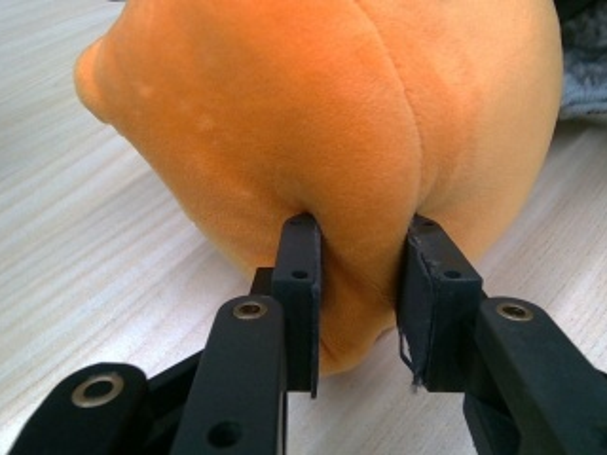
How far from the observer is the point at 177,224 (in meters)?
0.171

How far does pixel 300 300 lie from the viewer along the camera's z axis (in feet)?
0.241

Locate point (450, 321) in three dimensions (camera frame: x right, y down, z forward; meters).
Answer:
(0.027, 0.017, 0.073)

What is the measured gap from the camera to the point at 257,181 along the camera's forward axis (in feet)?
0.301

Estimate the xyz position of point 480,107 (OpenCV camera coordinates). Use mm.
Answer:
(44, -30, 100)

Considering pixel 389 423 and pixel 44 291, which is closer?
pixel 389 423

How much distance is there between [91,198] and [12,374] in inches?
2.99

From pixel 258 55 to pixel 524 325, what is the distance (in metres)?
0.066

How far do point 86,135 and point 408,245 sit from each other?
0.187 m

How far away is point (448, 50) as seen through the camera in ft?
0.296

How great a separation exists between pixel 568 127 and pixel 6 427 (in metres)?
0.249

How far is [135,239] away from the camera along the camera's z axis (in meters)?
0.168

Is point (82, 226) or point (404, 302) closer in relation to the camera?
point (404, 302)

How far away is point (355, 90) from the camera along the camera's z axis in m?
0.075

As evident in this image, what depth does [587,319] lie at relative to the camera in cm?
13.2

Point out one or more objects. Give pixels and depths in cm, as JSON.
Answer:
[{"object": "orange plush", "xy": [319, 143], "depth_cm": 7.9}]

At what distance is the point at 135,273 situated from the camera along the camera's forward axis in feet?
0.519

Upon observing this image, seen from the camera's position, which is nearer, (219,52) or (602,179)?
(219,52)
